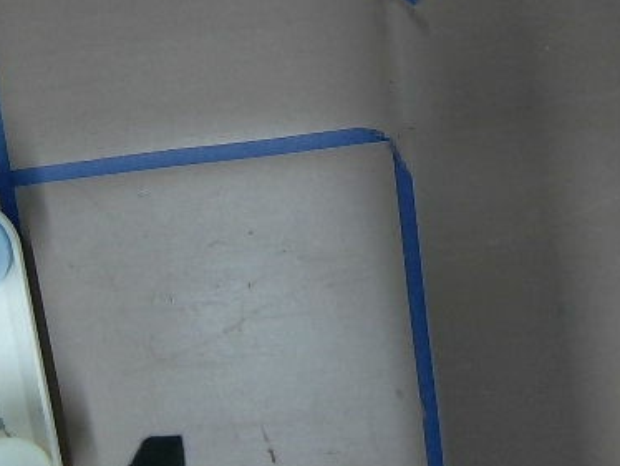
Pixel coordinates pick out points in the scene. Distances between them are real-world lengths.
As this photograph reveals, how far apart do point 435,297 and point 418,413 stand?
0.075 meters

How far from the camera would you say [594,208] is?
454 millimetres

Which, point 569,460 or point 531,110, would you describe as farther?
point 569,460

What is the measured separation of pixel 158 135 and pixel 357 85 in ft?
0.404

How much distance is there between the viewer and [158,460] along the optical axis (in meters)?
0.139

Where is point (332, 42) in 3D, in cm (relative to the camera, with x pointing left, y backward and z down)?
(-1.3, -44.7, -11.2)

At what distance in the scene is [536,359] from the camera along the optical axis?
1.558ft

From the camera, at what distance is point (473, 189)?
1.501ft

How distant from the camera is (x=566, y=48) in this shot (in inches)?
17.19

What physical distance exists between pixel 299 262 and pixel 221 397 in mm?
99

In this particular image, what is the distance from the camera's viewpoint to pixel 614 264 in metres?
0.459

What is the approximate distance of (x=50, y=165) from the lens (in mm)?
476

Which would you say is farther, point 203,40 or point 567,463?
point 567,463

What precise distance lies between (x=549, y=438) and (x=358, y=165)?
21.0 cm

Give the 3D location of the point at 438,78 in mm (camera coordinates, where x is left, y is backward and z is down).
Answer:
(-76, -446, -91)

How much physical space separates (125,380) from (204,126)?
0.168 meters

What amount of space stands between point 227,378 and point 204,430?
0.122ft

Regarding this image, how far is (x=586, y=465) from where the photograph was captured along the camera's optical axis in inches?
19.14

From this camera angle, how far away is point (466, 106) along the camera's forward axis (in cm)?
44.8

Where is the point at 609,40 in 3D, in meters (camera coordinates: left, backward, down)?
(-0.175, -0.434, -0.113)

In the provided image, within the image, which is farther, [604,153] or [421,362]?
[421,362]
